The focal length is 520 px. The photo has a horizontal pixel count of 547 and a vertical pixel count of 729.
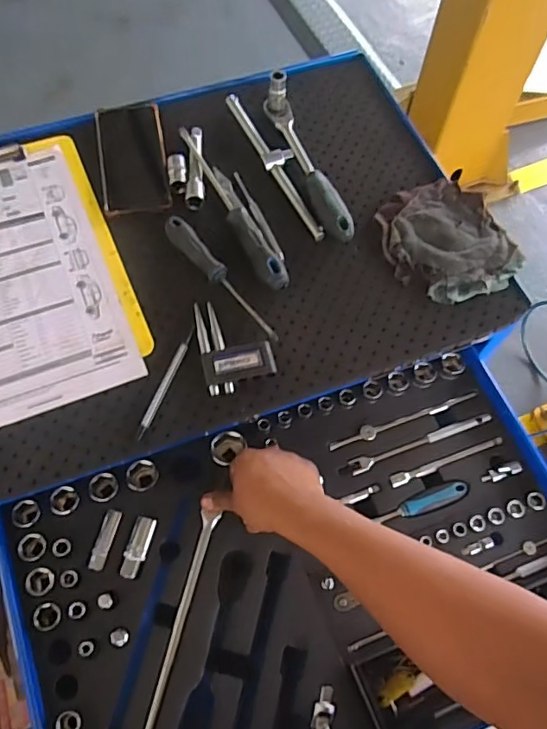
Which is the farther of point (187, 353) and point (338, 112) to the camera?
point (338, 112)

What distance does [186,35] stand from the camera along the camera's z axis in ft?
7.962

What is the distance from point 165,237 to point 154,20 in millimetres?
2268

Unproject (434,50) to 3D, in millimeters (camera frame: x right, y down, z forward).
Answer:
(450, -865, 1625)

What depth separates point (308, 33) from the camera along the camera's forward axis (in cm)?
235.3

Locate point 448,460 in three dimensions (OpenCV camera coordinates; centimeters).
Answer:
(20.3, 11.4, 60.2)

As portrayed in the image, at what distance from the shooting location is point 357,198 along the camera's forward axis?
2.227ft

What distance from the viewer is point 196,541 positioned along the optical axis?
547 mm

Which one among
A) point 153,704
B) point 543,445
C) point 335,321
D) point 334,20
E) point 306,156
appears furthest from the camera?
point 334,20

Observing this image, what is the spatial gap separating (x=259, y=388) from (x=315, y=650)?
273 mm

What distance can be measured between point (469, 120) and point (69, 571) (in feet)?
6.208

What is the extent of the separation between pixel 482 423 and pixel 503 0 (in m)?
1.512

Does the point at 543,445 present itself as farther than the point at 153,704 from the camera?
Yes

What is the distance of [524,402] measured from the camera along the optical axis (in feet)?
5.284

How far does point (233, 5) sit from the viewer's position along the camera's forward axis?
8.110 feet

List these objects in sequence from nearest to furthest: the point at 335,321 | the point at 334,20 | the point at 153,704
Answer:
the point at 153,704
the point at 335,321
the point at 334,20

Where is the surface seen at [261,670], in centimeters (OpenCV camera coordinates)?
(-1.2, 30.6, 48.4)

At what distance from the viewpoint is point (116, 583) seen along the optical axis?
0.518 m

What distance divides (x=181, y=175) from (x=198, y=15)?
2.199m

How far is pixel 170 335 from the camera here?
0.574 m

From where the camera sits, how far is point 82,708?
45.8cm

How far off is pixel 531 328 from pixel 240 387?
1.455 metres

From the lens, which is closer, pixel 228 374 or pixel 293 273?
pixel 228 374
